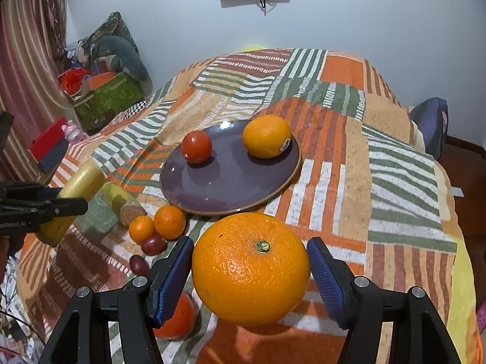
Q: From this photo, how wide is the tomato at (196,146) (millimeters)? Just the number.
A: 44
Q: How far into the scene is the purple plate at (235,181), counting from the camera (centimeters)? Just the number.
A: 25.6
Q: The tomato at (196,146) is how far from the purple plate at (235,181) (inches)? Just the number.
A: 2.9
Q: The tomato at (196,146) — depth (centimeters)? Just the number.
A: 27.1
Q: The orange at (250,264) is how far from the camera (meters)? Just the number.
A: 0.087
